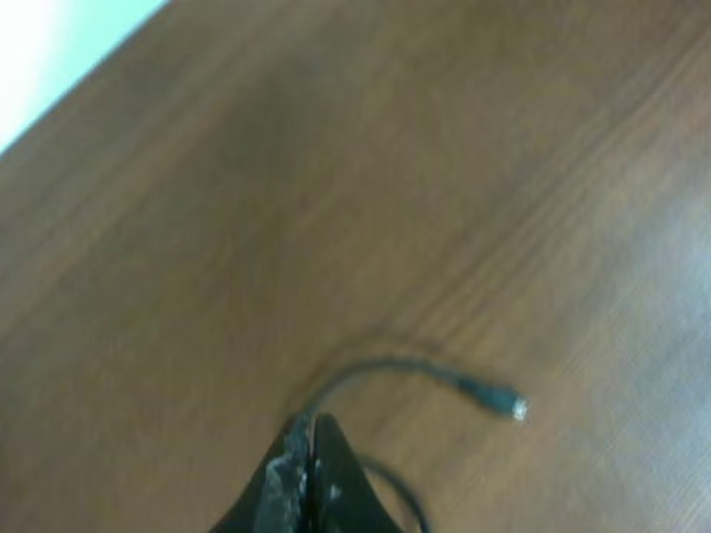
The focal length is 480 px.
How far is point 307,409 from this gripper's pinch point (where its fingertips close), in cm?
26.4

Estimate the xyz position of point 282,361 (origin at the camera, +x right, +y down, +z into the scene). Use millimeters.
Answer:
(-56, 72, 360)

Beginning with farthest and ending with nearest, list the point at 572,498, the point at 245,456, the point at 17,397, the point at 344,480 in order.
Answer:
the point at 17,397, the point at 245,456, the point at 572,498, the point at 344,480

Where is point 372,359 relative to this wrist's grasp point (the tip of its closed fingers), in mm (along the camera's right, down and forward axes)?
(20, 34, 259)

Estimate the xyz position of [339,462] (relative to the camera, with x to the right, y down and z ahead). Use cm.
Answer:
(-0.2, 2.9, 7.2)

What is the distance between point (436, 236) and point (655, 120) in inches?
7.68

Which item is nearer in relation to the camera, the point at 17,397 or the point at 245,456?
the point at 245,456

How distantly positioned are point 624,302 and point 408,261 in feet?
0.501

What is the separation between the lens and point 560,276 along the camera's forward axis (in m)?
0.359

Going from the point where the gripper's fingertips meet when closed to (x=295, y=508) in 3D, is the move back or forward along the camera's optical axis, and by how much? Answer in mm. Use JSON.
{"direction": "back", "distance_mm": 35}

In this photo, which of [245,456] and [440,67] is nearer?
[245,456]

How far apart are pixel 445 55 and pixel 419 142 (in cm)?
9.3

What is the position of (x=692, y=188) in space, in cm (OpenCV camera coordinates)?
(24.8, -5.7, 37.0)

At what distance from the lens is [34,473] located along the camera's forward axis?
1.155 ft

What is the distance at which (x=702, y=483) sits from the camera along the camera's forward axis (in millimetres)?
308

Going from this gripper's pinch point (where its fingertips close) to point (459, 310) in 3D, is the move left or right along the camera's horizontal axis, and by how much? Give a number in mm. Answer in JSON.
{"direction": "right", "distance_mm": 84}

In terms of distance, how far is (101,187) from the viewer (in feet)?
1.418

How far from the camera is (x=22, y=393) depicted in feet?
1.230

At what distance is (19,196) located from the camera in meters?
0.440

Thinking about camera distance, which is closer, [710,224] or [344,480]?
[344,480]

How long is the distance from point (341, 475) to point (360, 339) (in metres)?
0.293

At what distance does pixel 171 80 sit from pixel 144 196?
128 mm

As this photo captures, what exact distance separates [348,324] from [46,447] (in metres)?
0.256

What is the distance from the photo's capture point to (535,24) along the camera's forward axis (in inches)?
17.15

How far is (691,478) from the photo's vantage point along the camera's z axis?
309 mm

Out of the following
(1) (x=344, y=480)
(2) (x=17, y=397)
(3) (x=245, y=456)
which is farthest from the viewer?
(2) (x=17, y=397)

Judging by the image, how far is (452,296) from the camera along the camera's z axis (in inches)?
14.28
